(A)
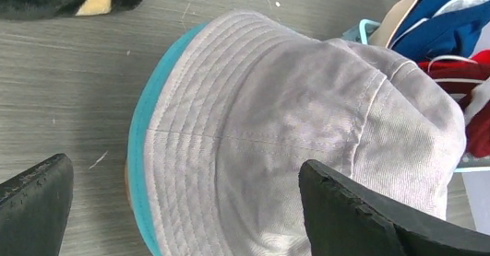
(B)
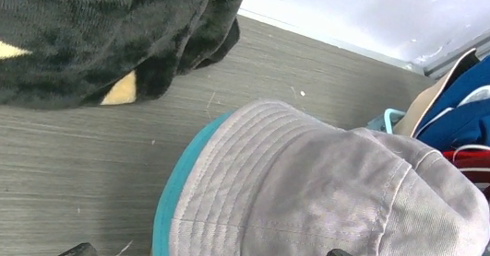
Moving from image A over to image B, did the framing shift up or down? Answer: up
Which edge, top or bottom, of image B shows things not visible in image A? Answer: top
